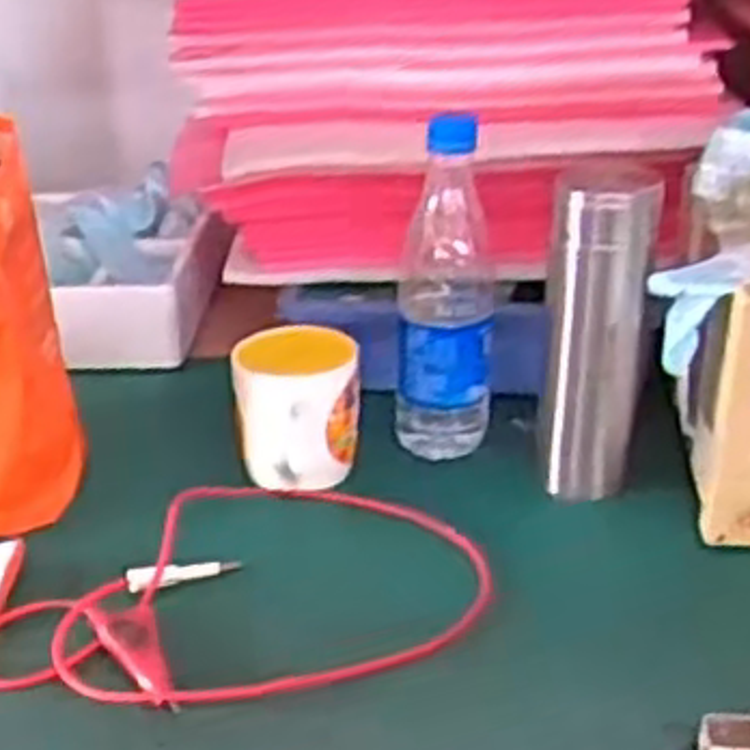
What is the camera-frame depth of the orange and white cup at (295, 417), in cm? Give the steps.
Edges: (294, 324), (294, 490)
Physical size parallel to the image plane: about 11.2 cm
Size in the image = 490 - 324 = 166 px
Focal length: about 1310 px
Distance from the camera = focal length * physical size / size in the image = 1310 * 11.2 / 166 = 88.4 cm
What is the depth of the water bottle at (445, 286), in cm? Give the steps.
Edges: (454, 111), (443, 460)
Physical size parallel to the image plane: about 23.5 cm
Size in the image = sqrt((454 - 443)^2 + (460 - 111)^2) = 349 px
Distance from the camera = focal length * physical size / size in the image = 1310 * 23.5 / 349 = 88.2 cm
